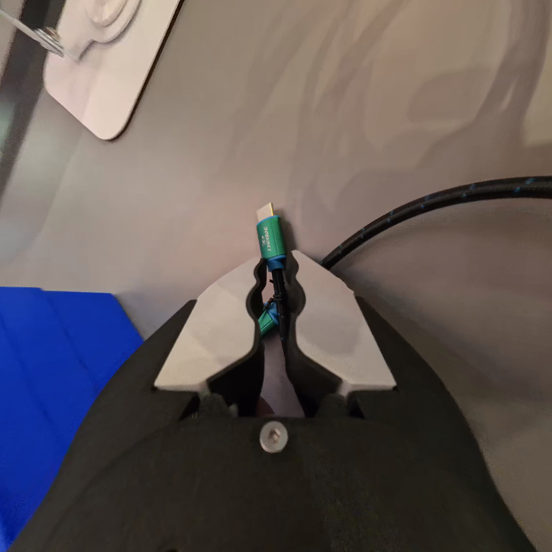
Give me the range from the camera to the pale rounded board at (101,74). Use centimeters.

22.1

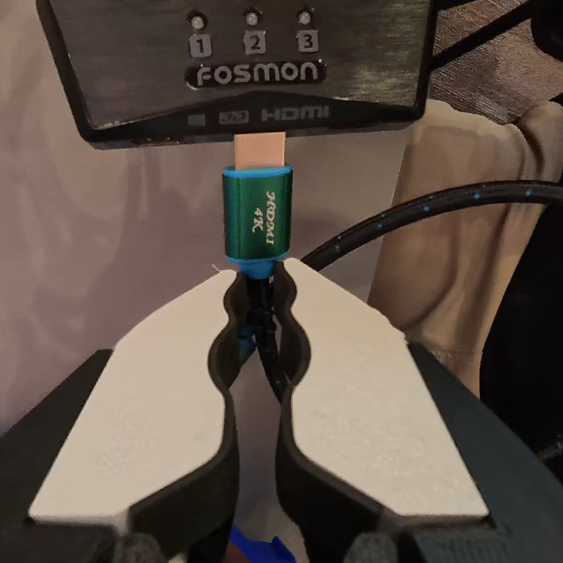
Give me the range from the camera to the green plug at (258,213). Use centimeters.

12.6

